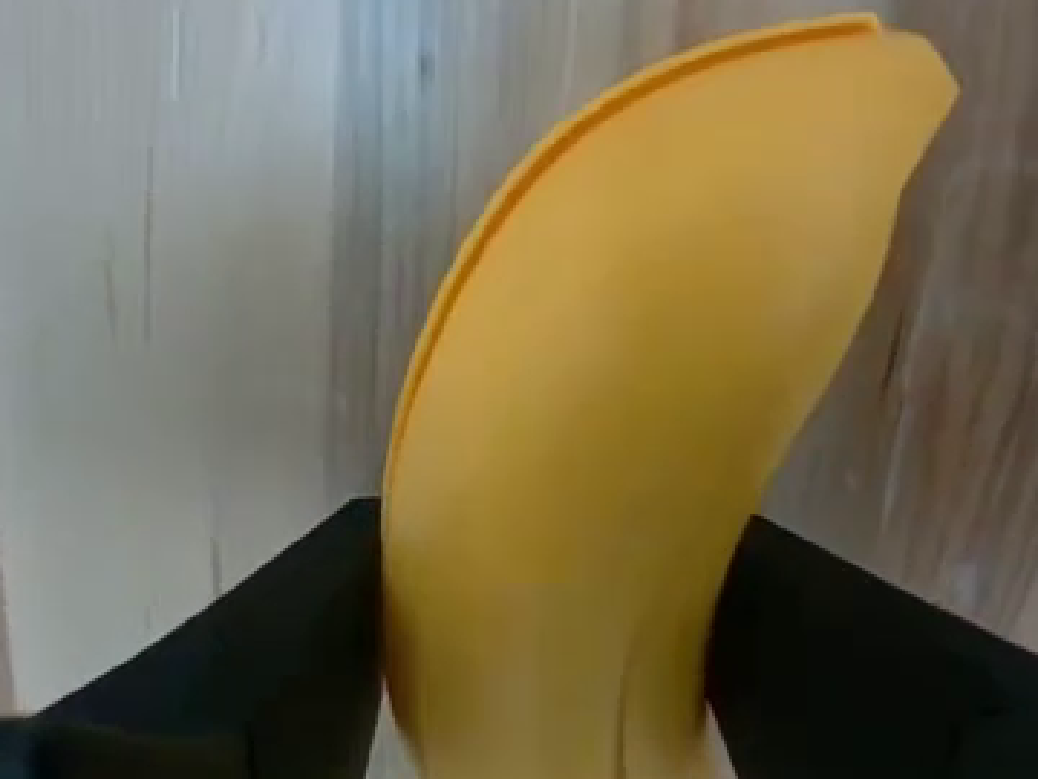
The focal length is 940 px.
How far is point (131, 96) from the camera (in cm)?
10.1
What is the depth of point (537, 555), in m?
0.083
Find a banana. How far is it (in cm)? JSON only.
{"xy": [664, 272], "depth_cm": 7.6}
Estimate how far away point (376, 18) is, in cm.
9.6
